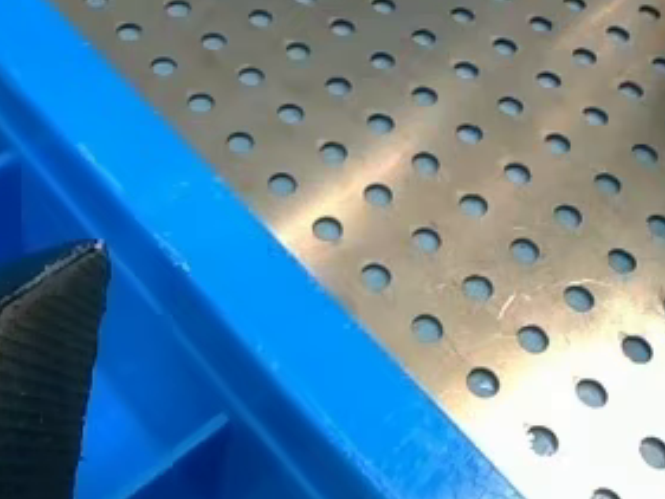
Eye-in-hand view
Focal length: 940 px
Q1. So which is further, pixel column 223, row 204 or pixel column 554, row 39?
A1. pixel column 554, row 39

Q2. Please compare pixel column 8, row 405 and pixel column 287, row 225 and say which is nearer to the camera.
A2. pixel column 8, row 405

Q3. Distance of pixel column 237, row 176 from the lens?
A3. about 239 mm

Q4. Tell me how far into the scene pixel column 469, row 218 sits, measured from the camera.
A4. about 242 mm

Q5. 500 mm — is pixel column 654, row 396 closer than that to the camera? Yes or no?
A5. yes

